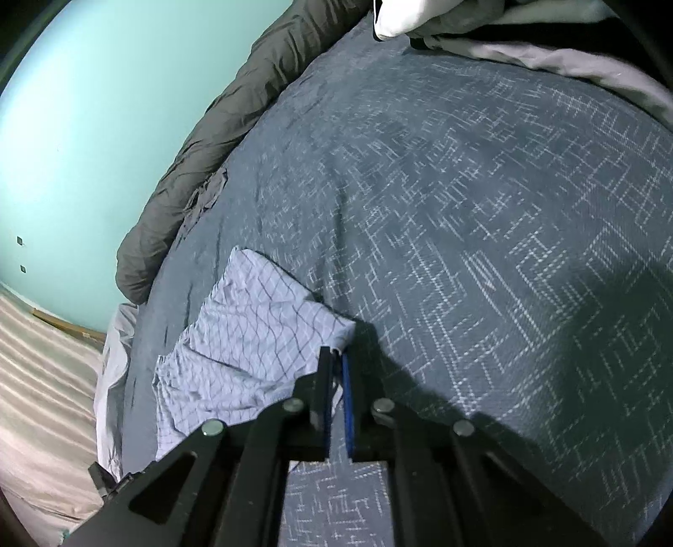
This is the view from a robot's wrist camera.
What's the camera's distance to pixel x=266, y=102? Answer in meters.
It's roughly 0.632 meters from the lens.

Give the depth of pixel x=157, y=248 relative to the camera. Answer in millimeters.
Estimated at 865 millimeters.

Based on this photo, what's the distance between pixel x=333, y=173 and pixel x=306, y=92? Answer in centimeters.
The distance is about 40.5 centimeters.

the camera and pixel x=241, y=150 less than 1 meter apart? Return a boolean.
true

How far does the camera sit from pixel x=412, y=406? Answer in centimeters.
Around 10.0 centimeters.

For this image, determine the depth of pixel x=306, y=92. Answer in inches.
17.6 inches or so.

